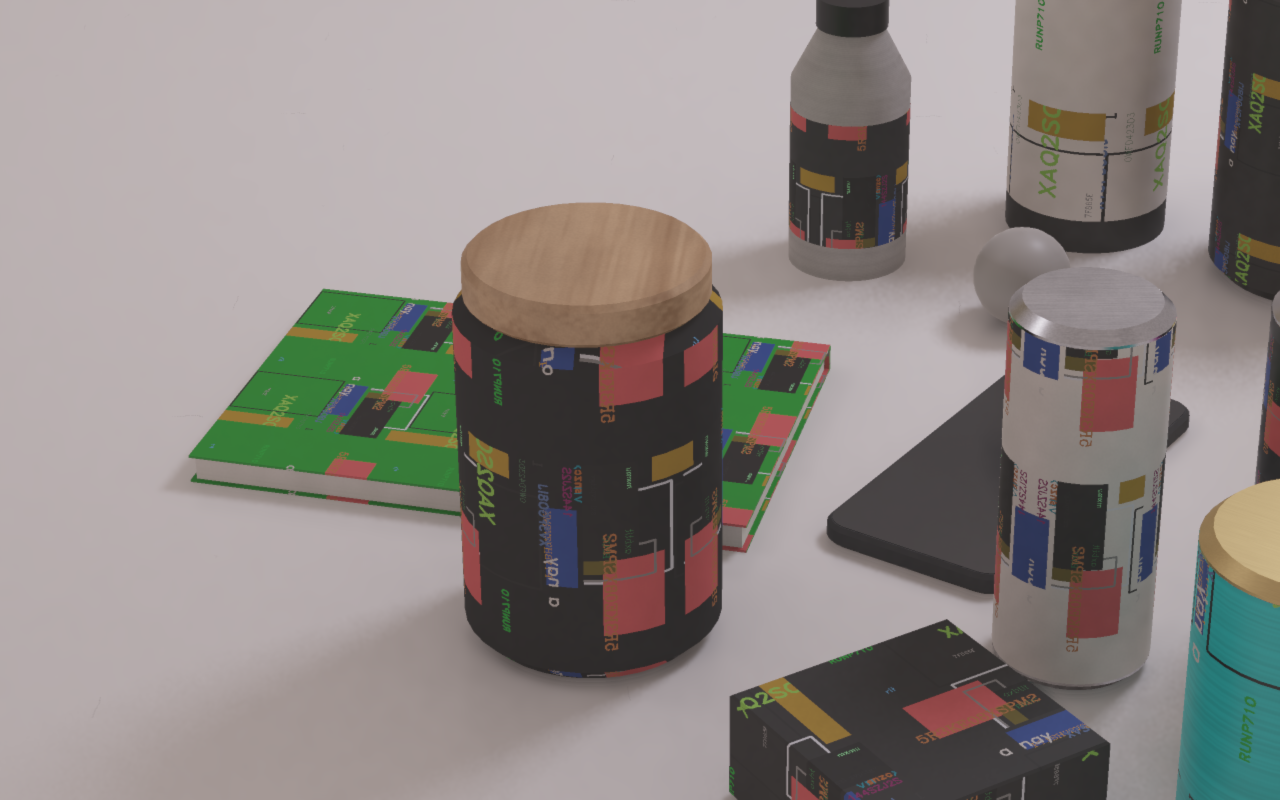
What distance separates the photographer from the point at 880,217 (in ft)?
4.205

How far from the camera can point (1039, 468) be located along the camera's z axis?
98.1cm

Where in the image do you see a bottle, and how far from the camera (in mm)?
(849, 146), 1263 mm

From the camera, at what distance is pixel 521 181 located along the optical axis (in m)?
1.386

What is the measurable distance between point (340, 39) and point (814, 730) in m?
0.701

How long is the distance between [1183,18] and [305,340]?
1.811 ft

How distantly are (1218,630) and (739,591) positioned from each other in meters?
0.229

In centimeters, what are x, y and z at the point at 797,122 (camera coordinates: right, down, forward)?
(6.5, -11.5, 127.3)

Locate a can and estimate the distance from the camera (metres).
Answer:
(1082, 475), 0.976 metres

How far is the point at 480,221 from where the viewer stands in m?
1.349

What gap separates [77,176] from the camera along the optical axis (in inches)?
54.98

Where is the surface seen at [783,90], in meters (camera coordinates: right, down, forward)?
(0.069, -0.149, 1.477)

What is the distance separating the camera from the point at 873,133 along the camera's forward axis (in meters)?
1.262

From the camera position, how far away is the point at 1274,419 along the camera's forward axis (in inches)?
39.62

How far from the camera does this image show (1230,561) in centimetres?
88.1

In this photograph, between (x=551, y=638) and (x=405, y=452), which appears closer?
(x=551, y=638)

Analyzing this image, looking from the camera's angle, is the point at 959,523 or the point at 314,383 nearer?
the point at 959,523

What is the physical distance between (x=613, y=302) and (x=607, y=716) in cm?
14.2
